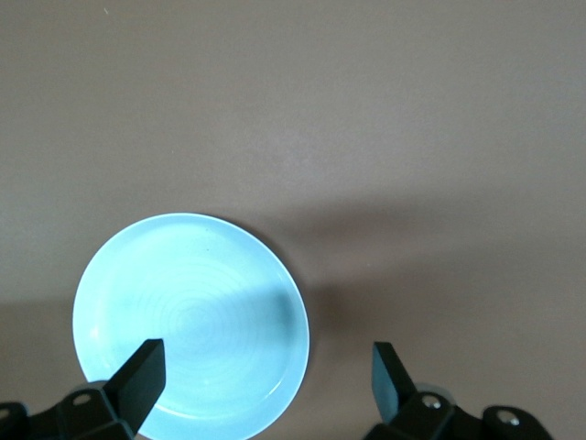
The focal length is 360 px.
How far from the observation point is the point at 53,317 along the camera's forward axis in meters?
0.30

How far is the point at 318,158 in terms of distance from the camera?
10.27 inches

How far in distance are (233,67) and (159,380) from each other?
21.3 centimetres

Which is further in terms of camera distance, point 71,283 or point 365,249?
point 71,283

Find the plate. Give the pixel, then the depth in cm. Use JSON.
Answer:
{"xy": [190, 321], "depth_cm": 28.2}

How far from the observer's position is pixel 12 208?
11.37 inches

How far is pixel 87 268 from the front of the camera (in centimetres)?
27.3

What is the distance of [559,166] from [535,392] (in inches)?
6.60

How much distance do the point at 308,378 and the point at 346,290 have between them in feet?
0.26

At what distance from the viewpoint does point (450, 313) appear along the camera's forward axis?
0.861 ft

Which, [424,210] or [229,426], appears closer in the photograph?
[424,210]

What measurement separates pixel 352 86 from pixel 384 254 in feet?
0.41

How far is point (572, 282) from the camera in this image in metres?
0.25

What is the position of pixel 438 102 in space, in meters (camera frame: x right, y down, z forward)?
(0.101, -0.084, 0.249)

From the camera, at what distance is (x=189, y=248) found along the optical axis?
10.81 inches

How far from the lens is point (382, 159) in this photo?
0.842ft

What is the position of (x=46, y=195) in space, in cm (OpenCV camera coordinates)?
(-20.2, -2.1, 28.5)
